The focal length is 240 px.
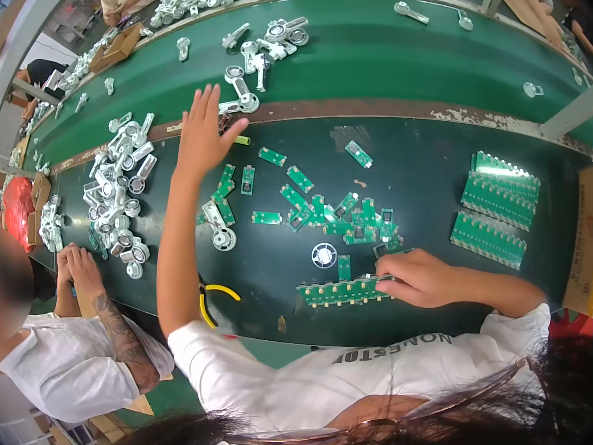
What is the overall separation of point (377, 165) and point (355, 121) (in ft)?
0.284

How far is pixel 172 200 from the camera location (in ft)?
1.011

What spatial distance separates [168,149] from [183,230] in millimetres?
260

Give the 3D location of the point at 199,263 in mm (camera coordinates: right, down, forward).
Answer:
(-186, 80, 426)

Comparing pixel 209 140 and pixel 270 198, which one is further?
pixel 270 198

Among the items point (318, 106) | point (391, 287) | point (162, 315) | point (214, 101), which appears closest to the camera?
point (391, 287)

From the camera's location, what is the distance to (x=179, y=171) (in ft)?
1.026

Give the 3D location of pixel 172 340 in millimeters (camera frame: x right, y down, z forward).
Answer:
(-175, 172, 278)

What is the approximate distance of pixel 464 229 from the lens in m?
0.321

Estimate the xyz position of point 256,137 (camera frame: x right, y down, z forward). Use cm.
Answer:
(-7.2, -15.4, 40.9)

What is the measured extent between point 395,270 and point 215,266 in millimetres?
307

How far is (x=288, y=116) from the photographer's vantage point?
399mm

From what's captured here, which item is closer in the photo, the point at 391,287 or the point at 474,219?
the point at 391,287

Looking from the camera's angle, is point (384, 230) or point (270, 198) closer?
point (384, 230)

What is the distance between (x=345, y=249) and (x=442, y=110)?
1.032 feet

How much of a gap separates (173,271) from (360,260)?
0.913 ft

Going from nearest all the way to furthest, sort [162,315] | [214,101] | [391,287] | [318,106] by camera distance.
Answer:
1. [391,287]
2. [162,315]
3. [214,101]
4. [318,106]

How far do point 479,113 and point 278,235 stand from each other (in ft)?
1.493

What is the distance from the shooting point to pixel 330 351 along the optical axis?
35.9 cm

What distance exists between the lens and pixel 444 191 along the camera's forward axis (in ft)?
1.106

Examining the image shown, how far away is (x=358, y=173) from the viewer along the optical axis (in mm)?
371

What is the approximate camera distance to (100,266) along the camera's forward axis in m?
0.472

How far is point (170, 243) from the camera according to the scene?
29.7 cm
